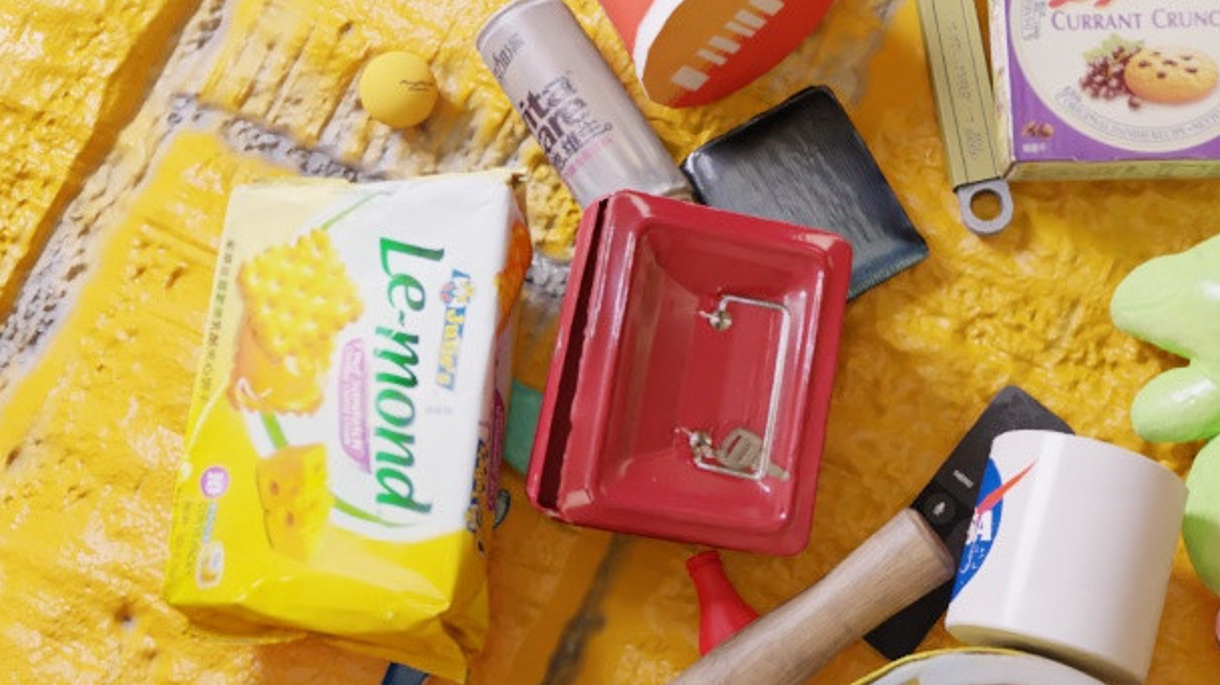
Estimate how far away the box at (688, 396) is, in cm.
86.7
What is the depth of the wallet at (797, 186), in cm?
94.8
